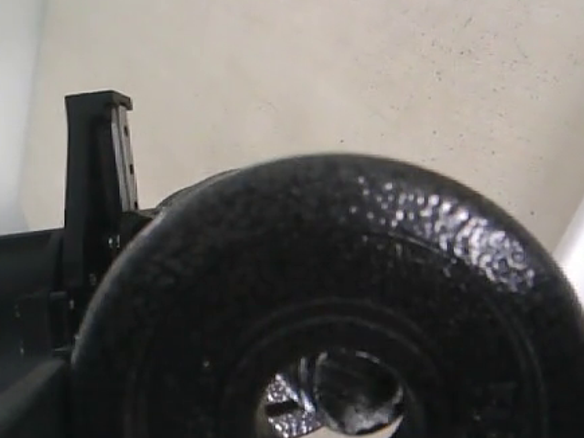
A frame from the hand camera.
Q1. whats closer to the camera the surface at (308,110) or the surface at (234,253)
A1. The surface at (234,253)

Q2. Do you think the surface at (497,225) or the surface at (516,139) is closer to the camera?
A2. The surface at (497,225)

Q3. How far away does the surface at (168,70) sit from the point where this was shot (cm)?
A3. 54.4 cm

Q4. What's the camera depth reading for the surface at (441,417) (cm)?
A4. 10.9 cm

